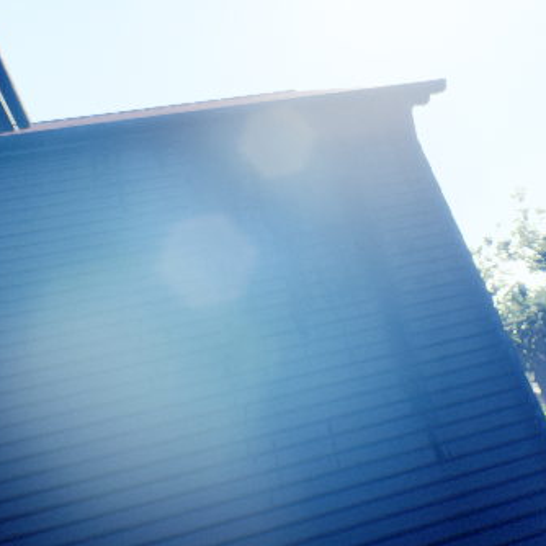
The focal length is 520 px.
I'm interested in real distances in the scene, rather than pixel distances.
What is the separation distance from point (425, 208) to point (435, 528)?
3.69 metres

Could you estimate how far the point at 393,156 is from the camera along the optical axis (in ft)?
24.2

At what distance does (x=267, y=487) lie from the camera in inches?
225

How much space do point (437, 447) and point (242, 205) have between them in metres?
3.55

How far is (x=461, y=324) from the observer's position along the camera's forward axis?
663cm

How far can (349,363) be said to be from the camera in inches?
247

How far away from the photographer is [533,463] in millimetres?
6181

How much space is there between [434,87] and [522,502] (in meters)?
5.25

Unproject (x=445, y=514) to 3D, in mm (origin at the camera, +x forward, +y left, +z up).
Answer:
(5878, -1738, -2381)

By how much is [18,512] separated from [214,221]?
12.0 feet

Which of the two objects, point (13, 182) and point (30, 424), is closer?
point (30, 424)

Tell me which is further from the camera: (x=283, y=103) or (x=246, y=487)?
(x=283, y=103)

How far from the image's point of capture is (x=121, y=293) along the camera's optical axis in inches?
243

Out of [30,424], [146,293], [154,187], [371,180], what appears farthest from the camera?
[371,180]

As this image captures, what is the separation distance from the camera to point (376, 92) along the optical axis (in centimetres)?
722

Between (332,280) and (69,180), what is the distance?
11.9ft

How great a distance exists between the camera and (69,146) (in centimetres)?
658

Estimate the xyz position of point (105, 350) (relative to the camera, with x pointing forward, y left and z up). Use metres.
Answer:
(5.94, 1.87, -0.82)

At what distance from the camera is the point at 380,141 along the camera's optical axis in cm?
745

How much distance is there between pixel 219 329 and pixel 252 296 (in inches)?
21.8

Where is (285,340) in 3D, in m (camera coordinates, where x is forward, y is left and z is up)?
(6.26, -0.13, -0.73)

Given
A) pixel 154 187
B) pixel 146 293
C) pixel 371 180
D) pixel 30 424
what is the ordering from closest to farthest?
pixel 30 424 → pixel 146 293 → pixel 154 187 → pixel 371 180

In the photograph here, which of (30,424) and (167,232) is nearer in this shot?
(30,424)
